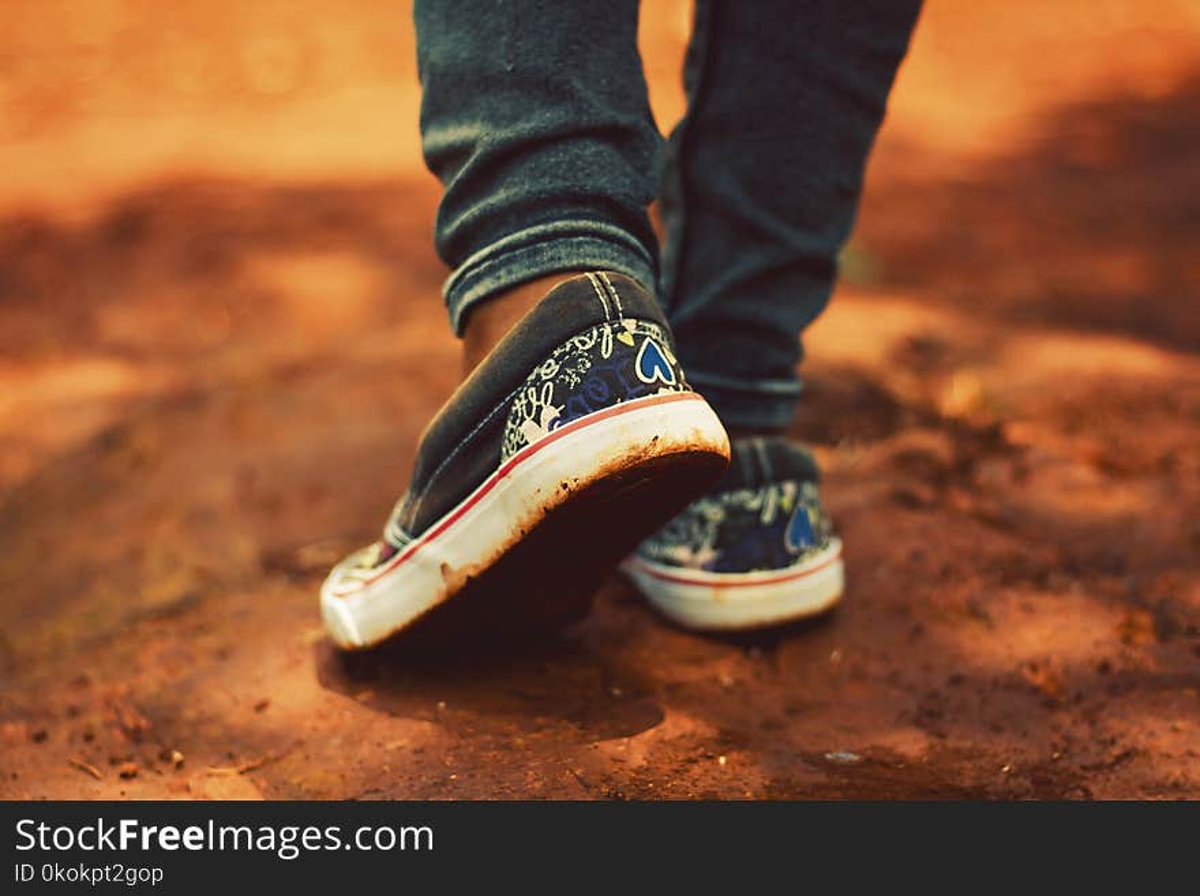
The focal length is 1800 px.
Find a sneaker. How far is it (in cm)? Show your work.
Location: (537, 473)
Edges: (341, 645), (668, 342)
Size in pixels = sqrt((668 - 341)**2 + (645 - 342)**2) = 446 px
True size ~ 20.3 cm
Distance = focal length * true size / size in pixels = 1800 * 20.3 / 446 = 81.9 cm
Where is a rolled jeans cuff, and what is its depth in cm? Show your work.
Location: (546, 261)
Edges: (445, 285), (638, 242)
Size in pixels = sqrt((638 - 445)**2 + (285 - 242)**2) = 198 px
True size ~ 9.1 cm
Distance = focal length * true size / size in pixels = 1800 * 9.1 / 198 = 82.7 cm
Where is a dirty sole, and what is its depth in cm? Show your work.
Location: (542, 528)
Edges: (337, 643), (717, 422)
Size in pixels = sqrt((717 - 337)**2 + (643 - 422)**2) = 440 px
True size ~ 20.1 cm
Distance = focal length * true size / size in pixels = 1800 * 20.1 / 440 = 82.2 cm
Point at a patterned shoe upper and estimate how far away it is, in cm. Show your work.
Location: (535, 393)
Edges: (352, 565), (652, 297)
Size in pixels = sqrt((652 - 352)**2 + (565 - 297)**2) = 402 px
True size ~ 18.2 cm
Distance = focal length * true size / size in pixels = 1800 * 18.2 / 402 = 81.5 cm
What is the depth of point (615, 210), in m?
0.82
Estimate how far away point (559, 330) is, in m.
0.81
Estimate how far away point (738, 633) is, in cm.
98.2
